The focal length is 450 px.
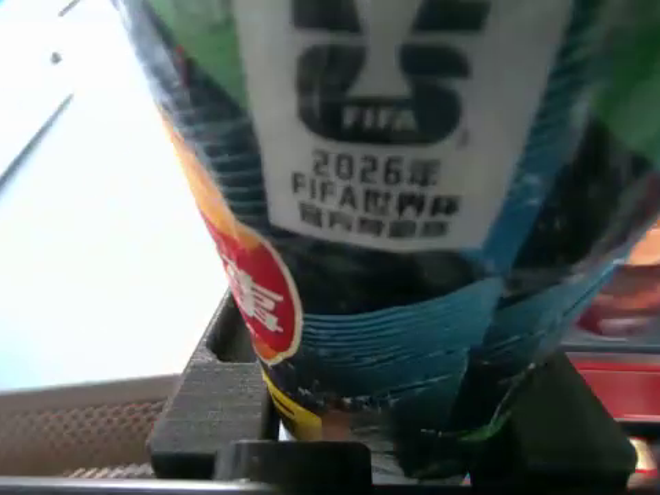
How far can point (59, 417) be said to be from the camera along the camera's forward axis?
0.333 meters

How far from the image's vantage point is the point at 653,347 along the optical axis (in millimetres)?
261

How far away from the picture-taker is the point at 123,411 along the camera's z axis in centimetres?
33.4

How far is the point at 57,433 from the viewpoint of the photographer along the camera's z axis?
0.340 metres

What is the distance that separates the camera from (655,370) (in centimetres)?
26.2

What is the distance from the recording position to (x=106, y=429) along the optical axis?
0.339 meters

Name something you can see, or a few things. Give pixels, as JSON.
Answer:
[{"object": "can", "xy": [396, 220]}]

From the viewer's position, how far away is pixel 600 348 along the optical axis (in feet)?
0.865

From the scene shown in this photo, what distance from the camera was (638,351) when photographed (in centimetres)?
26.0
